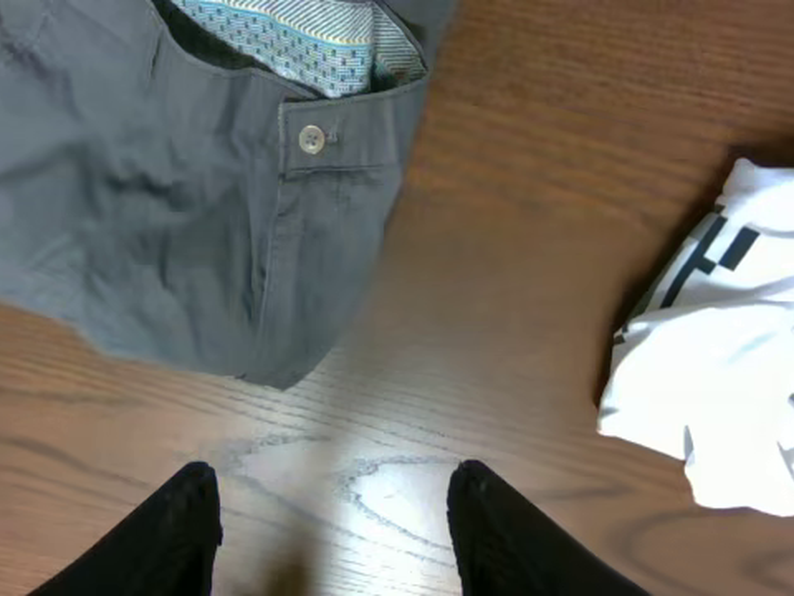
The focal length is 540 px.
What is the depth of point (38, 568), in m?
0.441
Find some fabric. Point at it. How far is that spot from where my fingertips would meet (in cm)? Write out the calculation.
Where the fingertips would meet: at (328, 488), depth ≈ 9.5 cm
Fabric: at (733, 394), depth ≈ 36.6 cm
Forward = object depth − fingertip depth = 36.6 − 9.5 = 27.1 cm
Right of the fingertips ≈ 27.6 cm
Down from the fingertips ≈ 3.3 cm
Distance = √(forward² + right² + down²) = √(27.1² + 27.6² + 3.3²) = 38.8 cm
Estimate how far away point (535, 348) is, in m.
0.376
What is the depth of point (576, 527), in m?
0.395
